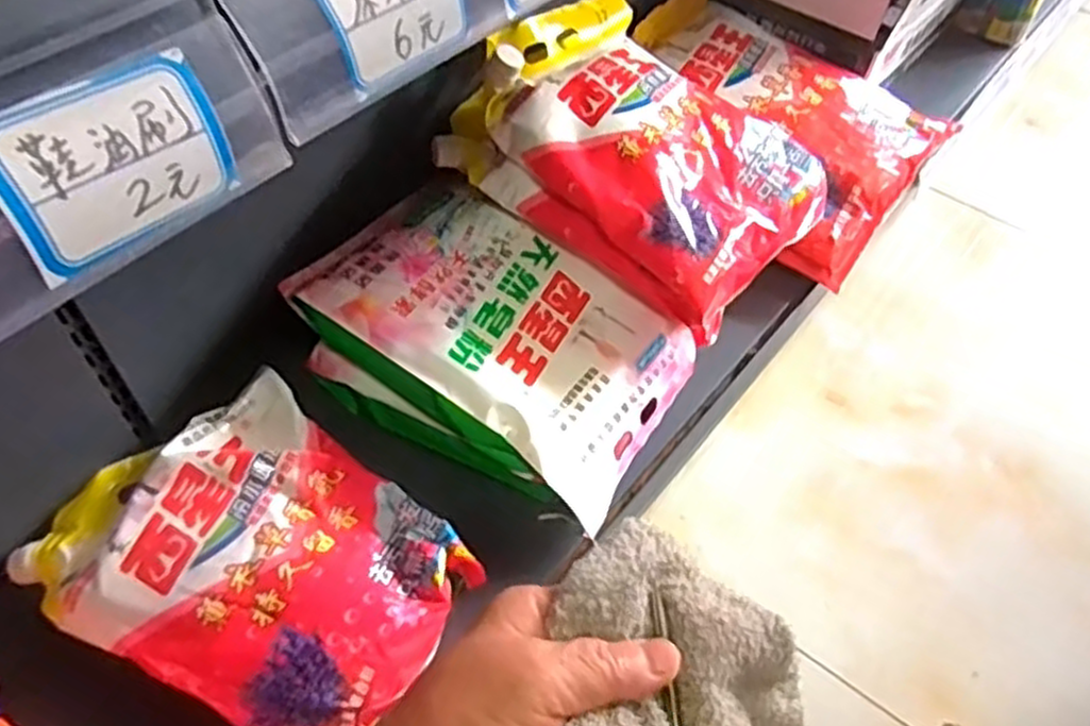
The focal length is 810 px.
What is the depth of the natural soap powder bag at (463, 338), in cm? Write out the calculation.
Opposite edges: (281, 282), (605, 519)
Real size ≈ 37.2 cm
Size in the image = √((605 − 281)² + (519 − 282)²) = 401 px
Distance from the camera = focal length × real size / size in the image = 810 × 37.2 / 401 = 75.1 cm
